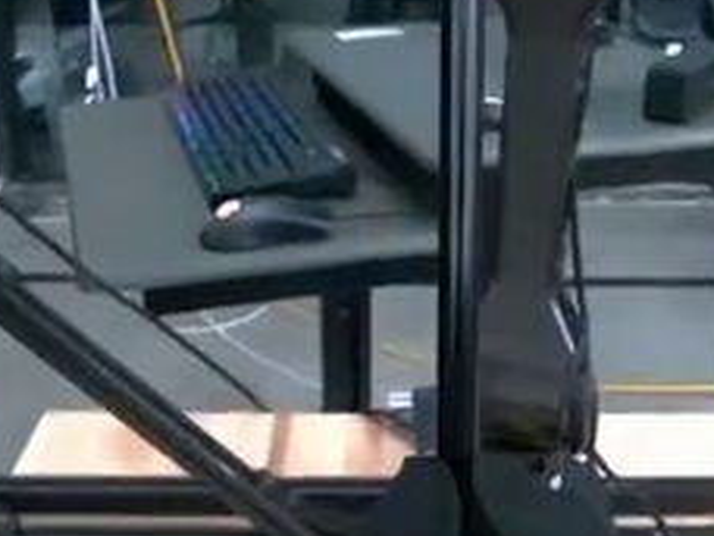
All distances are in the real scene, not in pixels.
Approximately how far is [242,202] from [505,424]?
535 millimetres

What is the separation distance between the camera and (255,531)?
674mm

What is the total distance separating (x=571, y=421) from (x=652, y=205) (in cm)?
325.4

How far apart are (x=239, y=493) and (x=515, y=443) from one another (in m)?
0.178

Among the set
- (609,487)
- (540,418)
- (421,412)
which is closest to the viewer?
(540,418)

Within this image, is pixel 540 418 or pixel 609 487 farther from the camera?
pixel 609 487

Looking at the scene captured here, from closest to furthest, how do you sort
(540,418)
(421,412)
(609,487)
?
1. (540,418)
2. (609,487)
3. (421,412)

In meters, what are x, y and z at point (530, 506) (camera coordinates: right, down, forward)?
(0.015, 0.021, 0.088)

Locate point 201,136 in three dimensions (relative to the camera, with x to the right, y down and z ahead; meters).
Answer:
(-0.189, -0.159, 1.255)

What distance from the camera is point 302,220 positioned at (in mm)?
1028

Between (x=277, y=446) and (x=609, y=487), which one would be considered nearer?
(x=609, y=487)

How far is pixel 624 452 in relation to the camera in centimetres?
75.5

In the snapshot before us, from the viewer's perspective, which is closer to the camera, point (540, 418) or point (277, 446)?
point (540, 418)

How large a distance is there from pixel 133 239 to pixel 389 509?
3.202ft

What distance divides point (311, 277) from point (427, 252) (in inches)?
4.51

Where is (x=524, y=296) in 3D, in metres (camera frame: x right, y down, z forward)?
(0.094, 0.016, 0.570)

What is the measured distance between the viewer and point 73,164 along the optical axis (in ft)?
4.158

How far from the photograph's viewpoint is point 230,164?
1149mm

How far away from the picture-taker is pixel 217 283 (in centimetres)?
96.4

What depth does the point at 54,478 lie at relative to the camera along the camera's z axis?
0.719m

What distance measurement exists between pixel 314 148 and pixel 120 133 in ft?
1.086

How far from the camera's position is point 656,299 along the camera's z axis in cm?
298.3

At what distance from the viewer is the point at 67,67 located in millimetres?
3746
